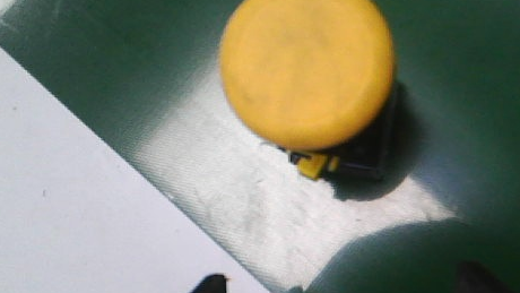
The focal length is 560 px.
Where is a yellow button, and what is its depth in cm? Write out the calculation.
Location: (306, 48)
Endpoints: (219, 62), (393, 62)
Apparent span = 393 - 219 = 174 px
True span ~ 3.7 cm
Depth = focal length * true span / apparent span = 560 * 3.7 / 174 = 11.9 cm
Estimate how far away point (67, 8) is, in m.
0.21
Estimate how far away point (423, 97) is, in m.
0.19
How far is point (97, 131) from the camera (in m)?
0.20
